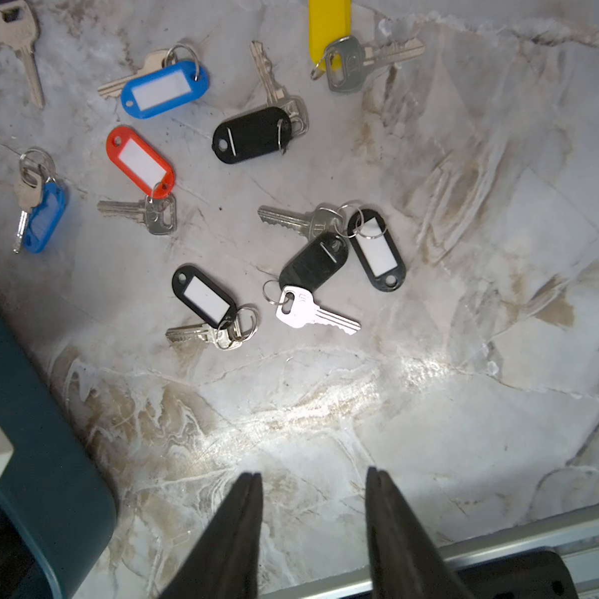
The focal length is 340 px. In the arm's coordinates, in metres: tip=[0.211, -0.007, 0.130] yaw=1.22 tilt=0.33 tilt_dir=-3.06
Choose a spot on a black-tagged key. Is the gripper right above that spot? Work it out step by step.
Black-tagged key: pixel (200, 294)
Where the gripper would land: (344, 351)
Error right in the image ≈ -0.092 m
Error up in the image ≈ 0.032 m
Image right, in the arm's axes = (cos(yaw), sin(yaw)) = (cos(1.22), sin(1.22)) = (0.344, 0.939)
Image up, in the arm's axes = (-sin(yaw), cos(yaw)) = (-0.939, 0.344)
Move = error right × image right + error up × image up = -0.092 × (0.344, 0.939) + 0.032 × (-0.939, 0.344) = (-0.062, -0.075) m
Target = tip + move = (0.211, -0.007) + (-0.062, -0.075) = (0.149, -0.082) m
Distance to move = √((-0.062)² + (-0.075)²) = 0.097 m
Lined up (within 0.02 m)? 0.097 ≥ 0.02, so no
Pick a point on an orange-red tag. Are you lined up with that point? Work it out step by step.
Orange-red tag: pixel (130, 152)
Where the gripper would land: (344, 351)
Error right in the image ≈ -0.130 m
Error up in the image ≈ 0.112 m
Image right, in the arm's axes = (cos(yaw), sin(yaw)) = (cos(1.22), sin(1.22)) = (0.344, 0.939)
Image up, in the arm's axes = (-sin(yaw), cos(yaw)) = (-0.939, 0.344)
Move = error right × image right + error up × image up = -0.130 × (0.344, 0.939) + 0.112 × (-0.939, 0.344) = (-0.150, -0.084) m
Target = tip + move = (0.211, -0.007) + (-0.150, -0.084) = (0.061, -0.091) m
Distance to move = √((-0.150)² + (-0.084)²) = 0.172 m
Lined up (within 0.02 m)? 0.172 ≥ 0.02, so no
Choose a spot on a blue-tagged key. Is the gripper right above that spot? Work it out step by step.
Blue-tagged key: pixel (177, 84)
Where the gripper would land: (344, 351)
Error right in the image ≈ -0.094 m
Error up in the image ≈ 0.144 m
Image right, in the arm's axes = (cos(yaw), sin(yaw)) = (cos(1.22), sin(1.22)) = (0.344, 0.939)
Image up, in the arm's axes = (-sin(yaw), cos(yaw)) = (-0.939, 0.344)
Move = error right × image right + error up × image up = -0.094 × (0.344, 0.939) + 0.144 × (-0.939, 0.344) = (-0.168, -0.039) m
Target = tip + move = (0.211, -0.007) + (-0.168, -0.039) = (0.043, -0.046) m
Distance to move = √((-0.168)² + (-0.039)²) = 0.172 m
Lined up (within 0.02 m)? 0.172 ≥ 0.02, so no
